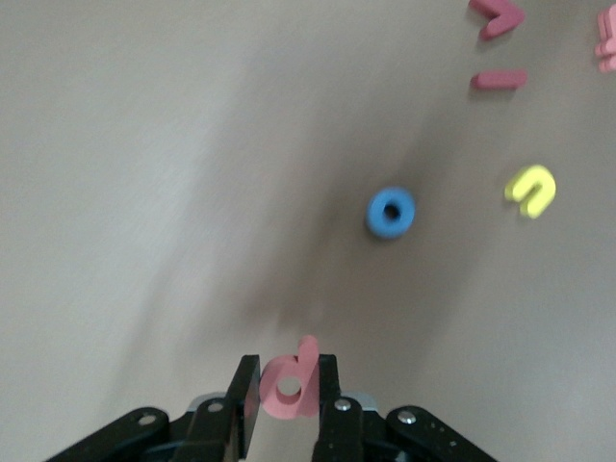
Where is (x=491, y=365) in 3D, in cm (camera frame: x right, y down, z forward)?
(11.3, 8.1, 23.1)

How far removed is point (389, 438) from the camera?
0.350 feet

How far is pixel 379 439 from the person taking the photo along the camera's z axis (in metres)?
0.108

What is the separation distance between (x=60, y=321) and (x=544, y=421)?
0.978 feet

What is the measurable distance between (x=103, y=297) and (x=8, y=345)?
0.054 m

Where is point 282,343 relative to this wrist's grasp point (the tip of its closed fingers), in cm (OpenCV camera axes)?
(-0.6, -0.1, 4.8)

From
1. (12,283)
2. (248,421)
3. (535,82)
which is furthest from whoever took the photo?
(535,82)

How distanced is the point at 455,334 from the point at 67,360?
0.722 feet

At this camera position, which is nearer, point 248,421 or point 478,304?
point 248,421

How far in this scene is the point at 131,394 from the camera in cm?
20.5

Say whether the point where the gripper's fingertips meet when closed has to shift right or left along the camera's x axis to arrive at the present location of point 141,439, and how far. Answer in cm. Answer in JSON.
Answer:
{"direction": "left", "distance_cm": 3.6}

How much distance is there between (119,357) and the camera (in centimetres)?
20.2

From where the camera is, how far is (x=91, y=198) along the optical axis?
19.0cm

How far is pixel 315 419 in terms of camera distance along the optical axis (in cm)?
22.1

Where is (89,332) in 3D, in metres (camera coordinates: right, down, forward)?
(-0.119, 0.052, 0.198)

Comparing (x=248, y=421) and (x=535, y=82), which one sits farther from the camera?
(x=535, y=82)

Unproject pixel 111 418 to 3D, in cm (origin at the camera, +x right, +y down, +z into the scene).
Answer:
(-11.1, 10.2, 20.5)

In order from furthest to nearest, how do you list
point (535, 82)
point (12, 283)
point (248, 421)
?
point (535, 82), point (12, 283), point (248, 421)

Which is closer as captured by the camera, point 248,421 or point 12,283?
point 248,421

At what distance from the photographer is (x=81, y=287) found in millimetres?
195

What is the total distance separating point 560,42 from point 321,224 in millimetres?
172

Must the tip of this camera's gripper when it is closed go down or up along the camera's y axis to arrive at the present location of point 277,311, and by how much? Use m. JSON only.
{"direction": "up", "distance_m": 0.020}

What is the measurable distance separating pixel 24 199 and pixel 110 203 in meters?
0.041

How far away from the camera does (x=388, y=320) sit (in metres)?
0.219

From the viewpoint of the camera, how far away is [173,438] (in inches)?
4.27

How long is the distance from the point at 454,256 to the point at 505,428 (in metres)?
0.121

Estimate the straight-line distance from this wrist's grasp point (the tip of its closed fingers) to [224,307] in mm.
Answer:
60
